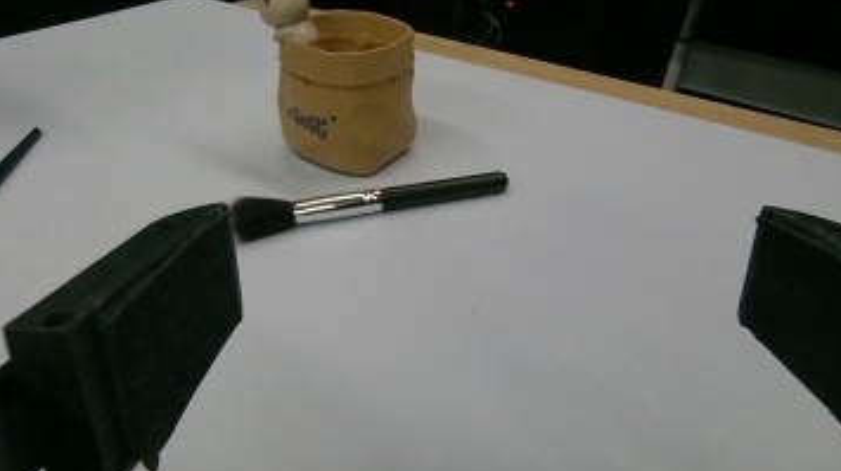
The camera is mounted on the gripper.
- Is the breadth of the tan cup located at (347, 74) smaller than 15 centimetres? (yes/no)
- Yes.
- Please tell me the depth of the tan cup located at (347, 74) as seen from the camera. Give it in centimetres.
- Approx. 26.8 centimetres.
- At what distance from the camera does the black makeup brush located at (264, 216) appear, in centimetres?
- Approx. 25.3 centimetres.
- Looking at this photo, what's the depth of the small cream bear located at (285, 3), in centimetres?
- Approx. 26.9 centimetres.
